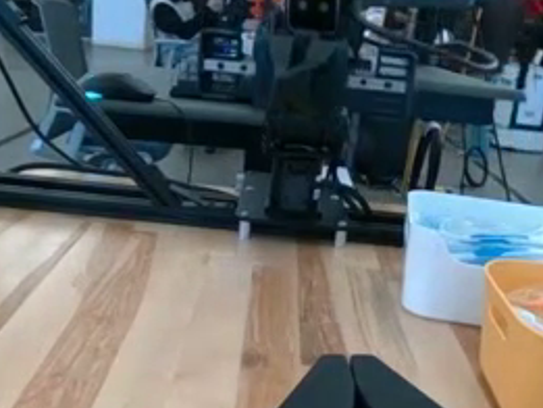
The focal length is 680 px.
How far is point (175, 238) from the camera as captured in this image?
0.721 meters

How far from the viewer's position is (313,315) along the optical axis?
570 mm

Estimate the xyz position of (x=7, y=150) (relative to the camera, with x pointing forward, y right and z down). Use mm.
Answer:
(866, -333, -65)

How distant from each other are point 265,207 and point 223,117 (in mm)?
398

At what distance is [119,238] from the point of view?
0.703m

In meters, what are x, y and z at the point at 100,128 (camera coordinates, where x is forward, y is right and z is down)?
(0.744, -0.184, -0.081)

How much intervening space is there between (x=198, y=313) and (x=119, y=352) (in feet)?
0.302

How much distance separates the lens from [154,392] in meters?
0.432

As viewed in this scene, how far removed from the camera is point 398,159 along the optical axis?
4.730 ft

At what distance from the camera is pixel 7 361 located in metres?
0.448

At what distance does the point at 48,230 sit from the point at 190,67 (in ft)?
1.883

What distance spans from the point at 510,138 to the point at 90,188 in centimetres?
393.4

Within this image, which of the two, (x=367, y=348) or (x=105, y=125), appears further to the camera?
(x=105, y=125)

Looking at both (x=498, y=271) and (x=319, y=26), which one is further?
(x=319, y=26)

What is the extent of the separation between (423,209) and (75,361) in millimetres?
362

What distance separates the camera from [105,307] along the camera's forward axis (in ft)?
1.782

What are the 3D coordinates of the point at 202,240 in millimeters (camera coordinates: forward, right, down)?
(723, -73, 40)

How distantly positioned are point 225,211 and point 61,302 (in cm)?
26.3

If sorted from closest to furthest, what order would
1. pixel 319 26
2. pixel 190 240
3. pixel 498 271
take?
pixel 498 271 → pixel 319 26 → pixel 190 240

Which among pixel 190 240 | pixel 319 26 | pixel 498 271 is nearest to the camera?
pixel 498 271

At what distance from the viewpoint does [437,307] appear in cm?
57.9

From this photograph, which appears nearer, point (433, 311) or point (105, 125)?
point (433, 311)

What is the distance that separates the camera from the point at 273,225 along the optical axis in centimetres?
75.3
